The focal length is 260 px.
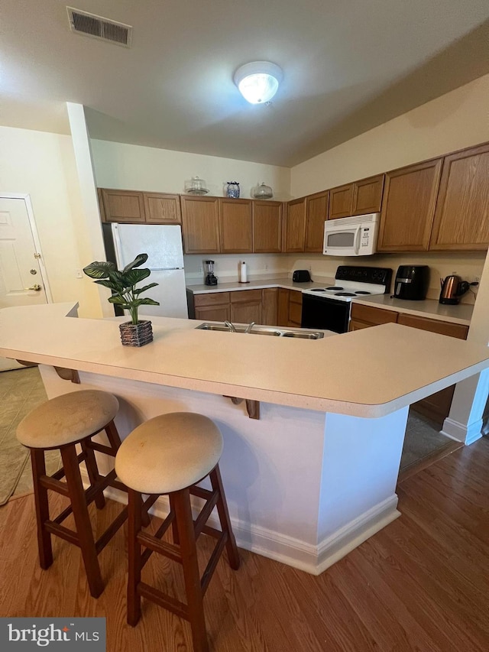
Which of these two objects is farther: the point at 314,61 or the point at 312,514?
the point at 314,61

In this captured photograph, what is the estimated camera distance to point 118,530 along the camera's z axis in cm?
138

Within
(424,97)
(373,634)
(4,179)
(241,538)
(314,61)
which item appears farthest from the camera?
(4,179)

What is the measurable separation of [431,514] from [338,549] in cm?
63

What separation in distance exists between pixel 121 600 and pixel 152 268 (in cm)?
269

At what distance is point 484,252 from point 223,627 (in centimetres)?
292

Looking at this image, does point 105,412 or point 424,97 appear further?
point 424,97

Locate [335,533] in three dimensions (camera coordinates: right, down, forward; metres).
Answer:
(0.42, 0.96, 1.21)

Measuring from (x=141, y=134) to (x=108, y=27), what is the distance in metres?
1.55

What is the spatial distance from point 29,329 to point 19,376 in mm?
2468

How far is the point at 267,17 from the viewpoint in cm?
146

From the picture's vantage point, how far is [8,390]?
111 inches

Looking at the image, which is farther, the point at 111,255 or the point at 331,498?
the point at 111,255

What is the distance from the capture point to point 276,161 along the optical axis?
13.0ft

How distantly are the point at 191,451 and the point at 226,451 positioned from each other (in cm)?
37

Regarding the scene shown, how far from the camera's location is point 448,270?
245 cm

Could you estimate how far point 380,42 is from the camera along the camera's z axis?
1.66 metres

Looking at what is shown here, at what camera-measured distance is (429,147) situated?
96.3 inches

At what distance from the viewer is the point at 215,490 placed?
109 centimetres

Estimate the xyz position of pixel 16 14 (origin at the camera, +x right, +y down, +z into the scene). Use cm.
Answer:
(-126, -171, 143)

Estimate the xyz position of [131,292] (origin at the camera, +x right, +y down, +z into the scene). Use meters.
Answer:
(-0.48, -0.14, 1.11)

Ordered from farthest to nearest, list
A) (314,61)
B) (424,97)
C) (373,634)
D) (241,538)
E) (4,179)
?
1. (4,179)
2. (424,97)
3. (314,61)
4. (241,538)
5. (373,634)

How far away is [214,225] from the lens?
359 cm
